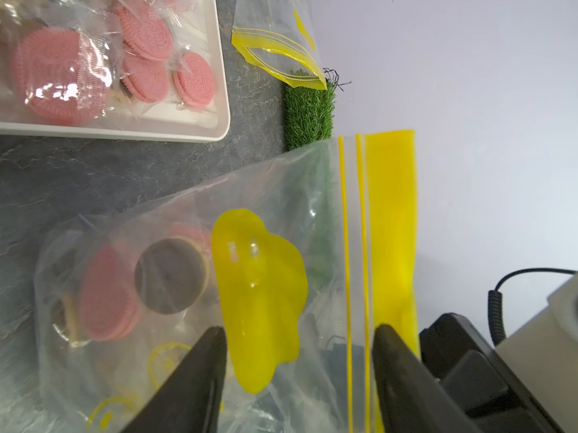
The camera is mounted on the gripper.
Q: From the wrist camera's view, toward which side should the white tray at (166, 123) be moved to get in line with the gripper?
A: Right
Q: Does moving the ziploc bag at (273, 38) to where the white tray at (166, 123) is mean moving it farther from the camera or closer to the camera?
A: Closer
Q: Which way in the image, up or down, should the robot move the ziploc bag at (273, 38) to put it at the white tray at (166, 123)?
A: Down
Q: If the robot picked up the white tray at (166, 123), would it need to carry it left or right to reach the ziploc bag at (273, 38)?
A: Right
